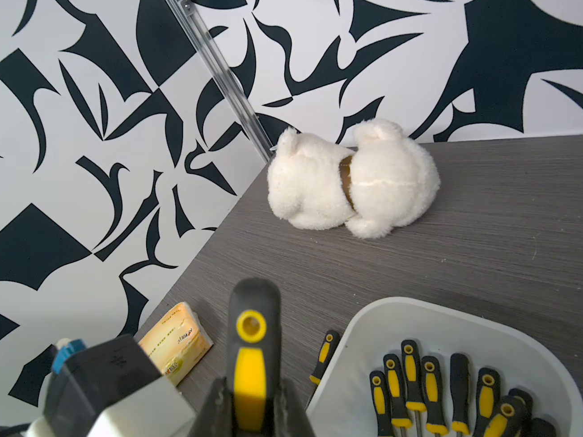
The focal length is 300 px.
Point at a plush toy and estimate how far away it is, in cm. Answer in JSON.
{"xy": [370, 189], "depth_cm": 38.5}
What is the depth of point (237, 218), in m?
0.703
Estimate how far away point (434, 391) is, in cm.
27.0
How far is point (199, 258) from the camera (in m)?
0.676
